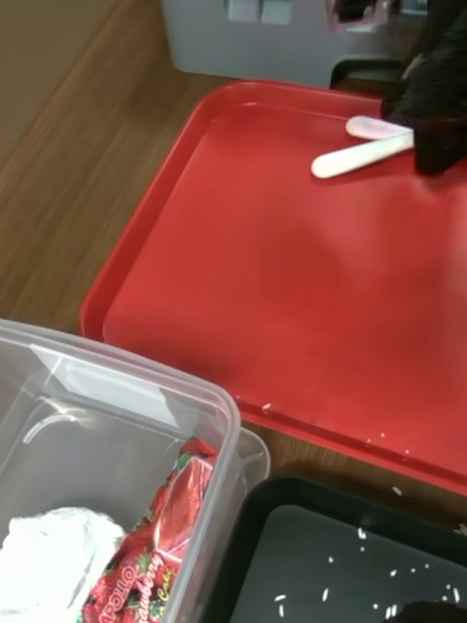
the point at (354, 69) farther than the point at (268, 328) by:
10.4 cm
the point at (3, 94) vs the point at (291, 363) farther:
The point at (3, 94)
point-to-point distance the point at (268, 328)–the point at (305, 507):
12.8 cm
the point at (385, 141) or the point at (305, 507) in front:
The point at (305, 507)
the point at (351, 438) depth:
31.2 cm
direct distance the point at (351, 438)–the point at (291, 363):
6.6 cm
